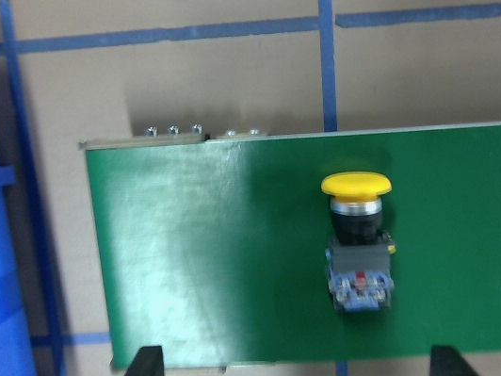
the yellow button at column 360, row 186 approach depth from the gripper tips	10.6 cm
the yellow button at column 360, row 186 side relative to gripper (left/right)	right
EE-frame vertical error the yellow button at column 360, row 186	up by 5.3 cm
